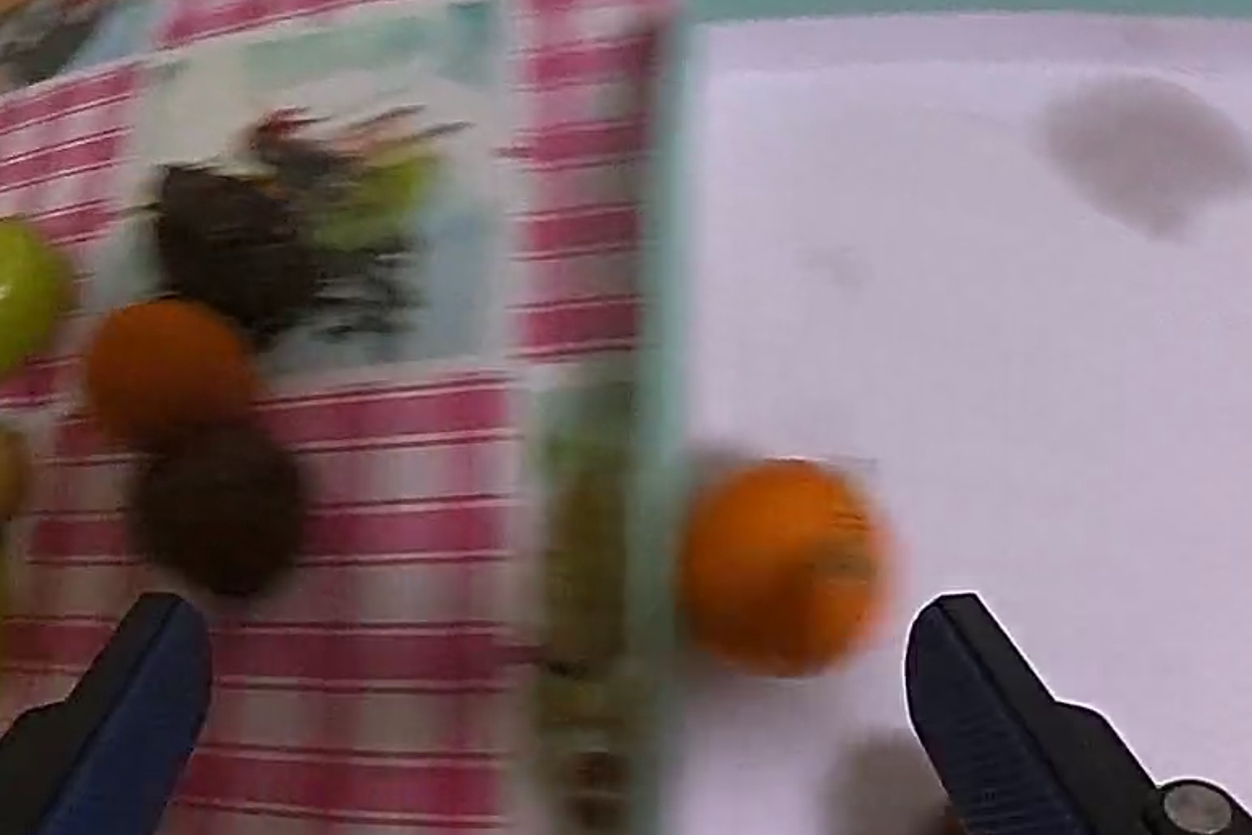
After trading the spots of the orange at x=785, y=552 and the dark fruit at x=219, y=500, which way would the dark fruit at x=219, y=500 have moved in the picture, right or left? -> right
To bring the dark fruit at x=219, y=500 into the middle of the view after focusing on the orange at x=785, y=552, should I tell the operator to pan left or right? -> left
